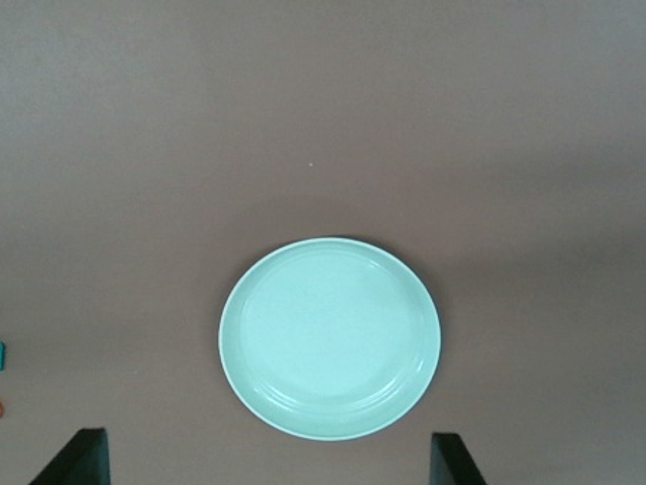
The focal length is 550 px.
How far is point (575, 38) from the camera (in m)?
0.434
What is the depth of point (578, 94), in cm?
44.6
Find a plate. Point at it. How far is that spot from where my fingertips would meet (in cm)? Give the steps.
Where the fingertips would meet: pixel (274, 444), depth ≈ 16.4 cm
Plate: pixel (330, 324), depth ≈ 50.6 cm
Ahead = object depth - fingertip depth = 50.6 - 16.4 = 34.2 cm
Right of the fingertips ≈ 2.9 cm
Down from the fingertips ≈ 1.3 cm
Straight-line distance = √(ahead² + right² + down²) = √(34.2² + 2.9² + 1.3²) = 34.3 cm
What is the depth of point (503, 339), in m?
0.508
